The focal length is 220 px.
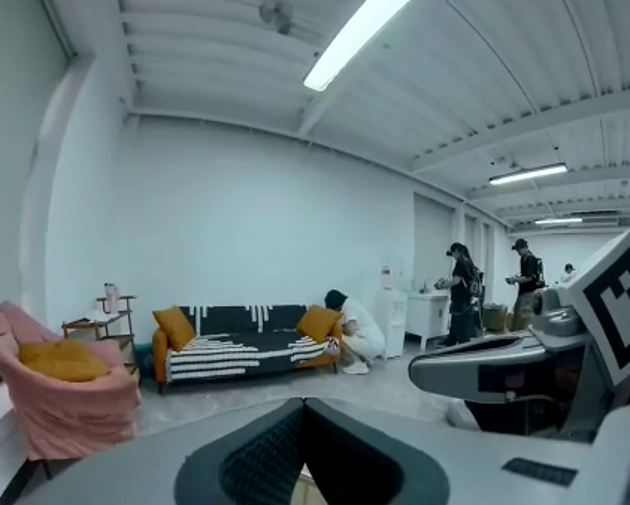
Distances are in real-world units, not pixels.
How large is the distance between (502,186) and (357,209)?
10.256 feet

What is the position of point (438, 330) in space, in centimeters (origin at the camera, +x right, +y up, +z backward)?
(188.8, -113.5, -304.5)

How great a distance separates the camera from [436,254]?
3.933 metres

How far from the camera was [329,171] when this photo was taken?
2.956 m

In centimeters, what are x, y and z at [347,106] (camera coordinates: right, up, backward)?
(36.7, 166.1, -239.9)

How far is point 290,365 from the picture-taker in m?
1.788

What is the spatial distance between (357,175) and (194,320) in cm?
276.8

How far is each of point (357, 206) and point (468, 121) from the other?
5.739ft

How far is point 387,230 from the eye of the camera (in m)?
3.318

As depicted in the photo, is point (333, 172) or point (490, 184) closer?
point (333, 172)

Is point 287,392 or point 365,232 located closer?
point 287,392

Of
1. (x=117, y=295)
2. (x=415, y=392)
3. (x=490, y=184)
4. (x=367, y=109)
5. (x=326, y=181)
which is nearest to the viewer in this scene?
(x=117, y=295)

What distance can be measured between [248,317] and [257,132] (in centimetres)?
217.3

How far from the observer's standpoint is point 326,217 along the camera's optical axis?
2866 mm

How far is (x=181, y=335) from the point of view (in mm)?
1588

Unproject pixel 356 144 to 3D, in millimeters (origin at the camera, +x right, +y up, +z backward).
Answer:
(561, 1495, -3007)

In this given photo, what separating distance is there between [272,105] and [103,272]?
2.463m

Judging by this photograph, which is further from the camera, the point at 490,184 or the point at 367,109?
the point at 490,184

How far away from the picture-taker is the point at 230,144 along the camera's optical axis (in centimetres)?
241.9

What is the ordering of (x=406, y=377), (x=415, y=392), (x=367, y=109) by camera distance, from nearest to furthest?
(x=415, y=392), (x=406, y=377), (x=367, y=109)

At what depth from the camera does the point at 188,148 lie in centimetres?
220.3

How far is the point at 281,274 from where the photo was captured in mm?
2533

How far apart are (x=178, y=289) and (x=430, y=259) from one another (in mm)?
3907
